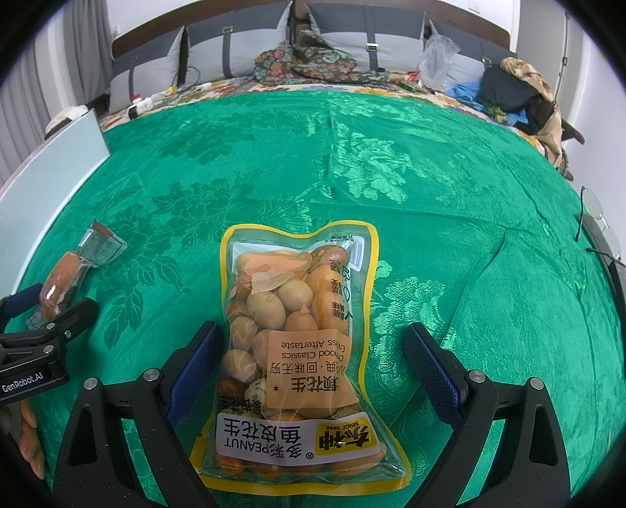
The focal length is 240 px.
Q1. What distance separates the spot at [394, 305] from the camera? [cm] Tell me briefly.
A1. The camera is 12.8 cm from the spot at [394, 305].

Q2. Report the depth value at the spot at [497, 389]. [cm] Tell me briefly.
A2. Around 5.5 cm.

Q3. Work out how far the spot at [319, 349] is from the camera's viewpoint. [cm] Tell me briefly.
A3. 8.8 cm, roughly.

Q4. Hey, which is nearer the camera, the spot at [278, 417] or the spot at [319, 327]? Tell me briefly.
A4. The spot at [278, 417] is closer.

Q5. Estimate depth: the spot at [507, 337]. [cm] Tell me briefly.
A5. The depth is 10.9 cm.

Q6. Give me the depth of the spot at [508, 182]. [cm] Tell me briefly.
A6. I'd estimate 21.2 cm.

